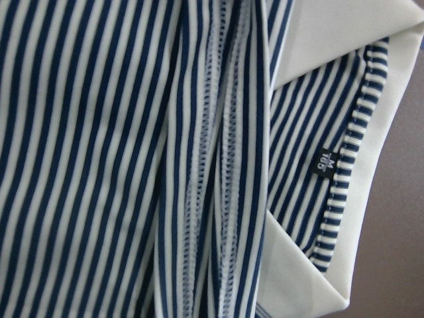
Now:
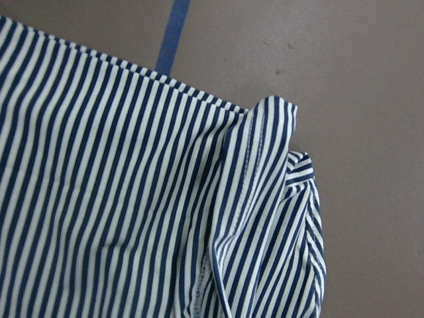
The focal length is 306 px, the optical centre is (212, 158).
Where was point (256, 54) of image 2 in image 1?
out of view
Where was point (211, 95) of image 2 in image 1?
out of view
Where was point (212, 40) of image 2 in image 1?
out of view
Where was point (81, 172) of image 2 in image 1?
out of view
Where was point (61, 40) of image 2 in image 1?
out of view
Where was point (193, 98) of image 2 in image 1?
out of view
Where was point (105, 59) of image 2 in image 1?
out of view
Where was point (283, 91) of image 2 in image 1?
out of view
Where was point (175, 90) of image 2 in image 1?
out of view
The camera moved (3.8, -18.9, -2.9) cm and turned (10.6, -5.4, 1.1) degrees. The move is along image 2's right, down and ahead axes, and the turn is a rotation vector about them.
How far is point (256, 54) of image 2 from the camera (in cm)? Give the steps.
Same point in image 1: out of view, so can't triangulate
Estimated depth ~ 20.3 cm
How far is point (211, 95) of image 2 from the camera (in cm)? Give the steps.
Same point in image 1: out of view, so can't triangulate
Estimated depth ~ 19.3 cm
